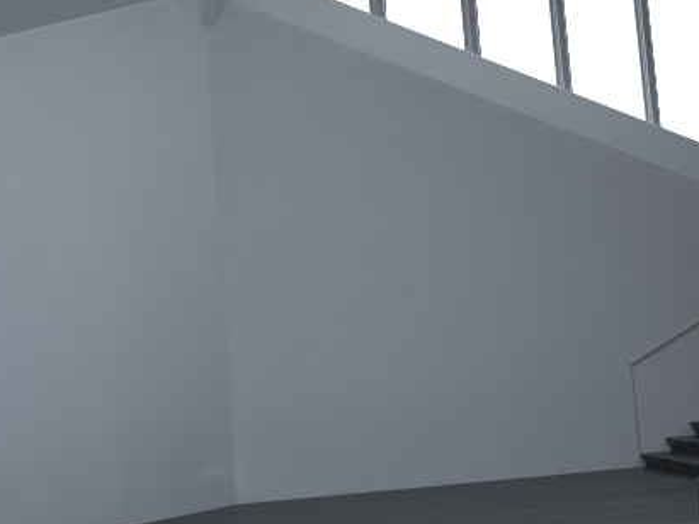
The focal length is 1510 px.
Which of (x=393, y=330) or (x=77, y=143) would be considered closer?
(x=77, y=143)

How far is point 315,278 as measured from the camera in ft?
58.6

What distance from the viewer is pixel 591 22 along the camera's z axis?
20.3 m

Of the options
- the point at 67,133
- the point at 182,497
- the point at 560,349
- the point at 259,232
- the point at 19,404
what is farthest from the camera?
the point at 560,349

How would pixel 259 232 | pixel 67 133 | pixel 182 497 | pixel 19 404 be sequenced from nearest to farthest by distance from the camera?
1. pixel 19 404
2. pixel 67 133
3. pixel 182 497
4. pixel 259 232

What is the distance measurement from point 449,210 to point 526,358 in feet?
6.70

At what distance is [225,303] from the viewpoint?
57.3 ft

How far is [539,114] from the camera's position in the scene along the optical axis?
1915 centimetres

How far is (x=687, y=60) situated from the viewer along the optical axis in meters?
20.7

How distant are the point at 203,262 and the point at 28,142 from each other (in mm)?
3260

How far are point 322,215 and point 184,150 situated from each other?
6.43 ft

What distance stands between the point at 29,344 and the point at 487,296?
6487mm

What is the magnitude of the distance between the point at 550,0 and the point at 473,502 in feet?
24.4

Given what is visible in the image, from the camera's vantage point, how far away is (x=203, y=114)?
17.4 m

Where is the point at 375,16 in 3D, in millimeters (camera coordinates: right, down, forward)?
(313, -3024, 18470)

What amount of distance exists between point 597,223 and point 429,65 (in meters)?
2.96

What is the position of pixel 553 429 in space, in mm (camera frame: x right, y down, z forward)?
(2482, 2037, 18806)

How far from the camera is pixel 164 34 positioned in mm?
16834

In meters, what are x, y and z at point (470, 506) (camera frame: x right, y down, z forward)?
(1.20, 2.43, 15.37)

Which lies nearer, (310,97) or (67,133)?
(67,133)

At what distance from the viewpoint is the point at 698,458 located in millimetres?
17766

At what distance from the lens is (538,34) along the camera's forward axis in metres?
20.0

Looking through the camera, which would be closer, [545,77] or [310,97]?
[310,97]
